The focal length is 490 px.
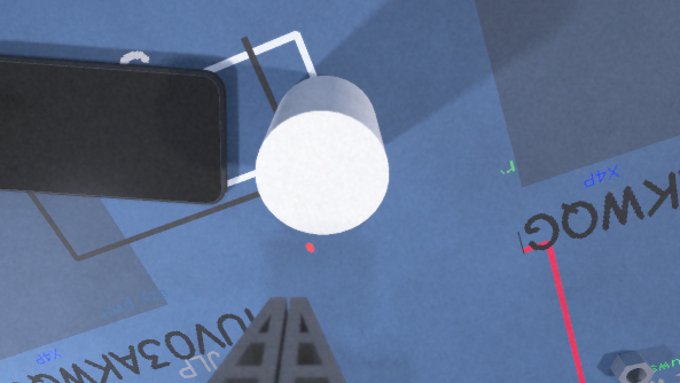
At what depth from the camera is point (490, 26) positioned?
228 millimetres

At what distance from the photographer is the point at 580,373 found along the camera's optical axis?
318 mm

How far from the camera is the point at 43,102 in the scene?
233mm

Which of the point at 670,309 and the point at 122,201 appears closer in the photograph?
the point at 122,201

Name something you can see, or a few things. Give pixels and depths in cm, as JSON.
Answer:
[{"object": "nut", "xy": [632, 369], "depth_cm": 31.6}, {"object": "cylinder", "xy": [322, 157], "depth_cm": 18.6}, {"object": "phone", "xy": [94, 129], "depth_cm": 23.9}]

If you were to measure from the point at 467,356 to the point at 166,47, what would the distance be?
0.252 m

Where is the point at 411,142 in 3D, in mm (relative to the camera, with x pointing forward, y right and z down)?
(252, 37, -25)

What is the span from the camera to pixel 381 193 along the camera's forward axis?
0.192m

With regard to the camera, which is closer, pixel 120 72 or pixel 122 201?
pixel 120 72

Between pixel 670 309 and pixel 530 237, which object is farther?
pixel 670 309

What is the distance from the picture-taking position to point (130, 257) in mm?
280

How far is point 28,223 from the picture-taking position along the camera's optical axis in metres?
0.270

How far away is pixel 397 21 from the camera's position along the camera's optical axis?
8.93 inches

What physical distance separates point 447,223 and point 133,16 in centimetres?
19.1

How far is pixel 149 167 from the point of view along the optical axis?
0.248 m

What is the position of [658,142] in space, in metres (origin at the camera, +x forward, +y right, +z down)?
(0.253, 0.163, -0.025)

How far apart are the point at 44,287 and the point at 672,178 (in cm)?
36.0

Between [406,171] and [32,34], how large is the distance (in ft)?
0.638
